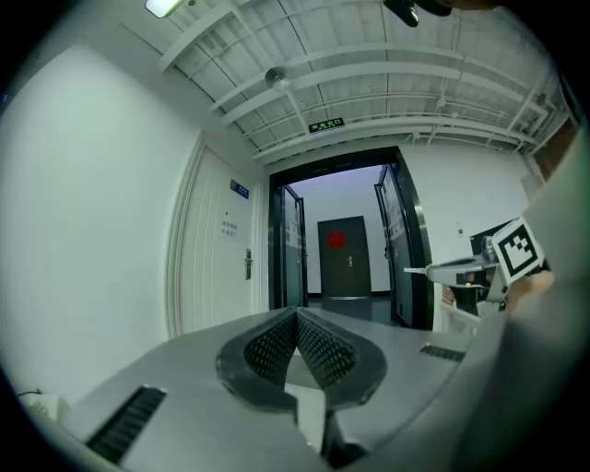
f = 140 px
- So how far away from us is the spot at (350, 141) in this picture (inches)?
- Around 66.6 inches.
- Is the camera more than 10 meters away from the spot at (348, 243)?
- No.
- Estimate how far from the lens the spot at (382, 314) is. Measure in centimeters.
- Around 215.0 centimeters.
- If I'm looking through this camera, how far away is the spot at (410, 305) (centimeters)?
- Around 128.5 centimeters.
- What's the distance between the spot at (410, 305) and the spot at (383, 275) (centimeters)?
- Around 241.6 centimeters.
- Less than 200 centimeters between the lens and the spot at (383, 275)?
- No.
